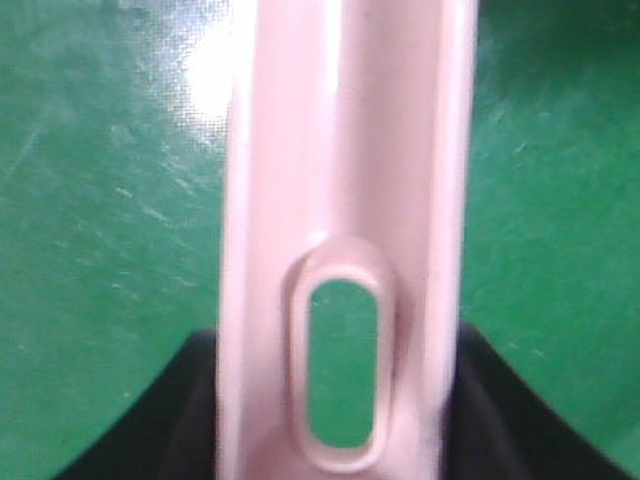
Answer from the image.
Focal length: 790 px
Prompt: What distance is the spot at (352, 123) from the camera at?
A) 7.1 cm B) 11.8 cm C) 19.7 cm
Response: B

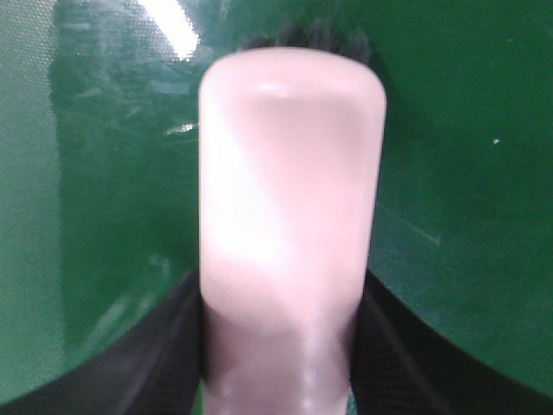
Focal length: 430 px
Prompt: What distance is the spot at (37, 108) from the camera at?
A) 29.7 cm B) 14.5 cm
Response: B

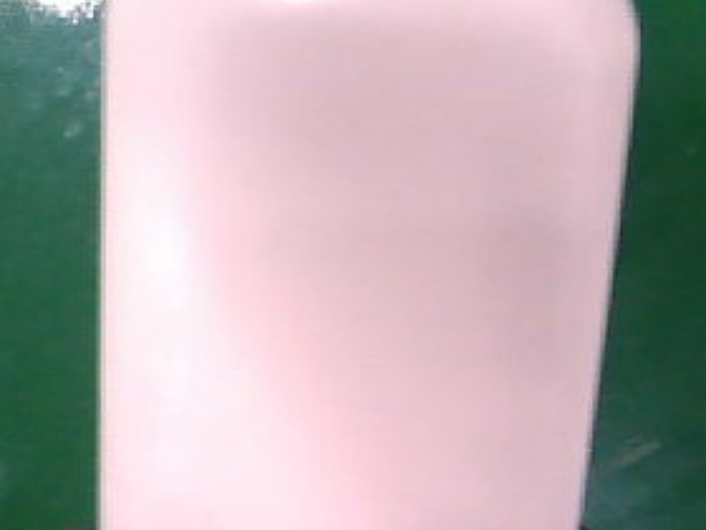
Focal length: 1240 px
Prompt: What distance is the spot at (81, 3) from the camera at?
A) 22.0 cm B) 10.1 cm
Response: A

